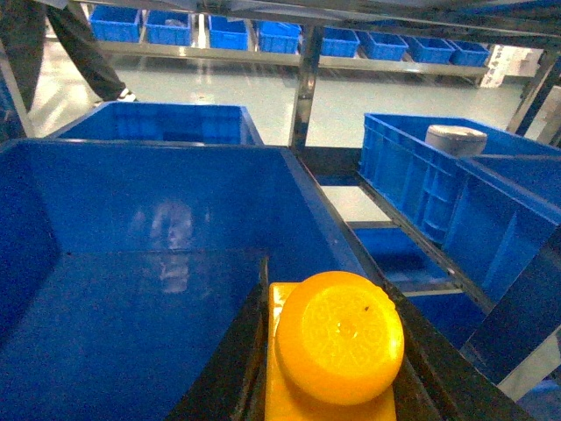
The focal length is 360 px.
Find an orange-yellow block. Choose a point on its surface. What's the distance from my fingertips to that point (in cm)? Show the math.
Where the fingertips would meet: at (318, 298), depth ~ 10.0 cm
Orange-yellow block: at (336, 351), depth ~ 6.7 cm
Ahead = object depth - fingertip depth = 6.7 - 10.0 = -3.3 cm
Right of the fingertips ~ 0.0 cm
Down from the fingertips ~ 0.3 cm
Straight-line distance = sqrt(ahead**2 + right**2 + down**2) = sqrt((-3.3)**2 + 0.0**2 + 0.3**2) = 3.3 cm
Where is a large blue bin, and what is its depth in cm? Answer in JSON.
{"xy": [211, 124], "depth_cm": 88.4}
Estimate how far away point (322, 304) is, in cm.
7.2
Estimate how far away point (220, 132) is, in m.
0.893
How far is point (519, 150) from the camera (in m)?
0.830
